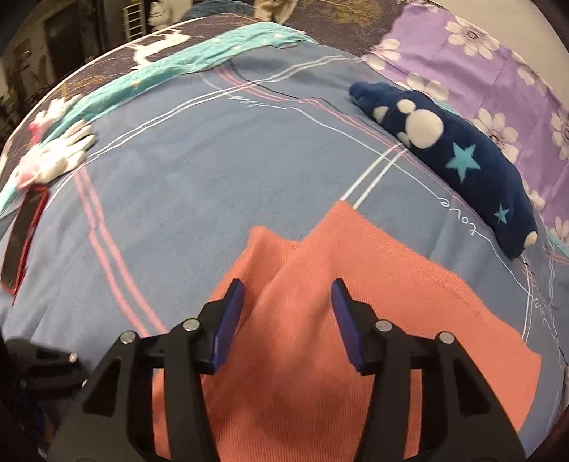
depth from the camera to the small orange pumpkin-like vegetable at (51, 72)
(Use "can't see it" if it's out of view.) can't see it
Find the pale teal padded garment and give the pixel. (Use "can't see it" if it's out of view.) can't see it
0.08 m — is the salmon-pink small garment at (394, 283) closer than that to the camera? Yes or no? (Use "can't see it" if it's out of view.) no
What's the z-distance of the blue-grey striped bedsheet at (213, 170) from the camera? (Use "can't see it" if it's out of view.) 0.202 m.
